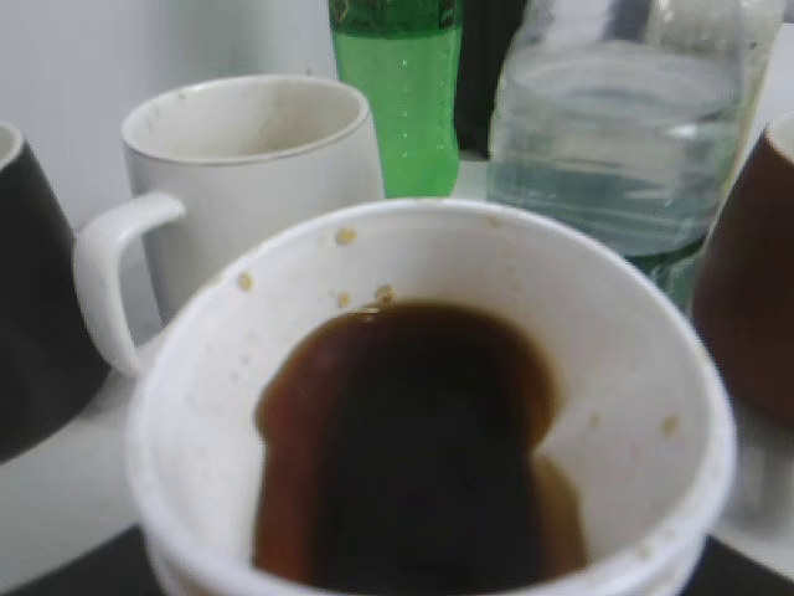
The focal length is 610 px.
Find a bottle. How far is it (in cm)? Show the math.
Position in the image: (615, 124)
Edge pixels: (494, 118), (733, 157)
Apparent size = sqrt((733 - 494)**2 + (157 - 118)**2) = 242 px
Real size ~ 5.7 cm
Distance from the camera = focal length * real size / apparent size = 610 * 5.7 / 242 = 14.4 cm
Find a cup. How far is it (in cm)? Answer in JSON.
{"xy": [236, 160], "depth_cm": 17.2}
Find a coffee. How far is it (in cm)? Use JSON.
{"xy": [403, 419], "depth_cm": 11.1}
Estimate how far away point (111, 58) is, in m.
0.304
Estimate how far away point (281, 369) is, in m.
0.099
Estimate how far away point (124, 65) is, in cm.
30.9
